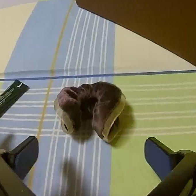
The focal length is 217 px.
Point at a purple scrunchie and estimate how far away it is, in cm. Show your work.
Location: (92, 111)
Edges: (54, 102), (120, 115)
Size in the image = √((120 - 54)² + (115 - 102)²) = 67 px
Actual size ≈ 6.0 cm
Distance = focal length × actual size / size in the image = 217 × 6.0 / 67 = 19.4 cm
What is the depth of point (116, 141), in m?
0.207
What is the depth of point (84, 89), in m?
0.207
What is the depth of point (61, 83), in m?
0.257
